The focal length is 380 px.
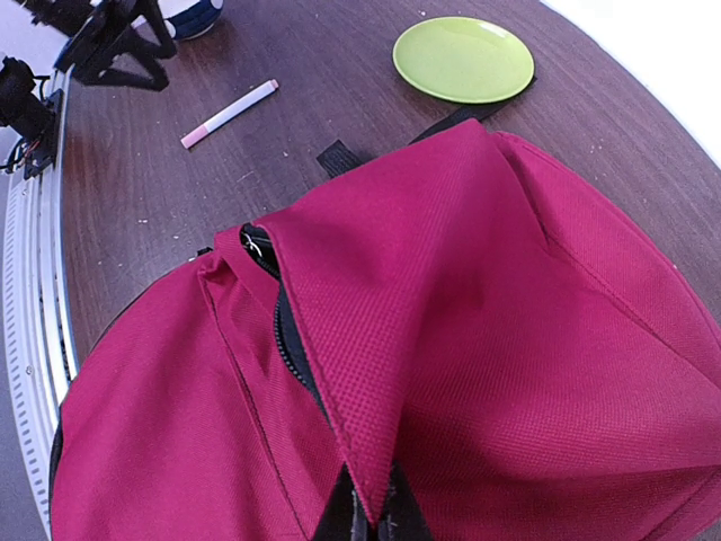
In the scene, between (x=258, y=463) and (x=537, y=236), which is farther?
(x=537, y=236)

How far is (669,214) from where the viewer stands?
28.2 centimetres

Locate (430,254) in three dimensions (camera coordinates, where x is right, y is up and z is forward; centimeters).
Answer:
(2.1, 0.5, 12.4)

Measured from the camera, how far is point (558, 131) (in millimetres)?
326

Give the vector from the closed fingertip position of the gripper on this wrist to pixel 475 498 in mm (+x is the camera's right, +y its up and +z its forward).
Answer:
(41, -35, 34)

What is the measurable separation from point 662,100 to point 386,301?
18.51 inches

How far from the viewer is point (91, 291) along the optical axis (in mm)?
325

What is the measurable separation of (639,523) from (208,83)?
552mm

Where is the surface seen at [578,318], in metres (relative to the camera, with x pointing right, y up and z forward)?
(0.105, -0.025, 0.167)

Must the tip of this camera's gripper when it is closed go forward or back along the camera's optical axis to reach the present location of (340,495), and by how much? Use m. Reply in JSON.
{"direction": "back", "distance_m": 0.021}

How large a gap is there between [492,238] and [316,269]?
0.327 ft

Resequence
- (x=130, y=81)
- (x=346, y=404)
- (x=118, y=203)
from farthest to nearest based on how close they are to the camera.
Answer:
(x=118, y=203)
(x=130, y=81)
(x=346, y=404)

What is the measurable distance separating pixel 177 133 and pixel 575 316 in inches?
16.71

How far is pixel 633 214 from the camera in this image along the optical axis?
286 millimetres

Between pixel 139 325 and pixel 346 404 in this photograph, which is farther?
pixel 139 325

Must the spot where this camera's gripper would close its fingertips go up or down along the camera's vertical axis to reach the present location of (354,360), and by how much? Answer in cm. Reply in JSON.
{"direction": "up", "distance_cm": 3.4}

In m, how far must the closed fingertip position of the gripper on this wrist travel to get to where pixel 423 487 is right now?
0.049

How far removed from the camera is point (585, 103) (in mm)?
337

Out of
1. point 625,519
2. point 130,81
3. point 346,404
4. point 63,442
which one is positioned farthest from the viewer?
point 130,81

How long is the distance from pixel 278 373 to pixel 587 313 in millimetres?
156

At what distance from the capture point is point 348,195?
15.6 centimetres

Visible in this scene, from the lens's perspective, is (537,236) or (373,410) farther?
(537,236)

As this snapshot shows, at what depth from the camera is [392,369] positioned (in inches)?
3.39

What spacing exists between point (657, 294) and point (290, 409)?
19.8 cm

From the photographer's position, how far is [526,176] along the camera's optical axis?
210 mm

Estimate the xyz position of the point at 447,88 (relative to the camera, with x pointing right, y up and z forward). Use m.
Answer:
(0.082, 0.180, 0.349)

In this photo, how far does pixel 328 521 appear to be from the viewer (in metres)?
0.062
